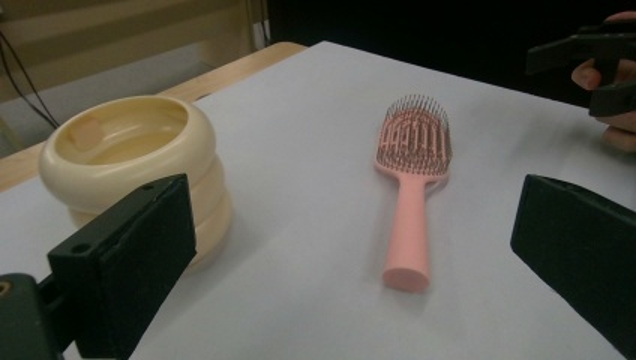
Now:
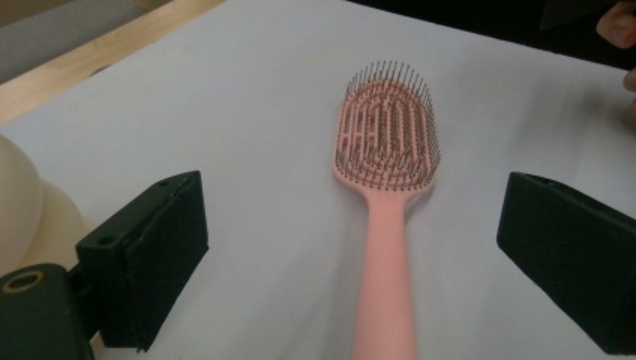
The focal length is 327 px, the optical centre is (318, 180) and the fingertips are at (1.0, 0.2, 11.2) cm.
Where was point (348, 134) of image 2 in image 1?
[386, 142]
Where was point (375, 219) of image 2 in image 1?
[403, 191]
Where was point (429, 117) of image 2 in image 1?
[446, 133]
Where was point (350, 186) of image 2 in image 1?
[386, 172]
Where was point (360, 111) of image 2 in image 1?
[396, 129]
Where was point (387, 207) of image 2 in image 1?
[412, 184]
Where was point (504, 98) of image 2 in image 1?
[507, 126]
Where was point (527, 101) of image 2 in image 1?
[525, 129]
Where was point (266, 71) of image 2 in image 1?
[324, 102]
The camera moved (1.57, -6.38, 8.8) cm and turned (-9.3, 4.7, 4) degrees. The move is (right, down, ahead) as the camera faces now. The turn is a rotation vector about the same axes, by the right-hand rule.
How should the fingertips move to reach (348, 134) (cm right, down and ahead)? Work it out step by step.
Same point in image 1: (386, 142)
Lens distortion: small
Corrected for the turn = (386, 142) rotated by (9.3, -4.7, -4) degrees = (355, 84)
Disparity in y = 84 - 134 = -50 px
Pixels from centre = 84 - 180 = -96 px
Depth = (focal length · move down - pixels from centre · move ahead) / disparity = (327 · (-6.38) - (-96) · 8.8) / (-50) = (-2086.26 - (-844.8)) / (-50) = -1241.46 / (-50) = 24.8 cm
Right of the camera = (x - centre x) · depth / focal length = (348 - 318) · 24.8 / 327 = 2.3 cm
Down from the camera = (y - centre y) · depth / focal length = (134 - 180) · 24.8 / 327 = -3.5 cm
From the fingertips = (right, down, depth) - fingertips = (2.3, -3.5, 24.8) - (1.0, 0.2, 11.2) = (1.3, -3.7, 13.6) cm
Between the fingers? no
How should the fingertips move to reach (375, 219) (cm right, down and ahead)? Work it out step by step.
Same point in image 1: (403, 191)
Lens distortion: small
Corrected for the turn = (403, 191) rotated by (9.3, -4.7, -4) degrees = (374, 133)
Disparity in y = 133 - 219 = -86 px
Pixels from centre = 133 - 180 = -47 px
Depth = (focal length · move down - pixels from centre · move ahead) / disparity = (327 · (-6.38) - (-47) · 8.8) / (-86) = (-2086.26 - (-413.6)) / (-86) = -1672.66 / (-86) = 19.4 cm
Right of the camera = (x - centre x) · depth / focal length = (375 - 318) · 19.4 / 327 = 3.4 cm
Down from the camera = (y - centre y) · depth / focal length = (219 - 180) · 19.4 / 327 = 2.3 cm
From the fingertips = (right, down, depth) - fingertips = (3.4, 2.3, 19.4) - (1.0, 0.2, 11.2) = (2.4, 2.1, 8.2) cm
Between the fingers? no
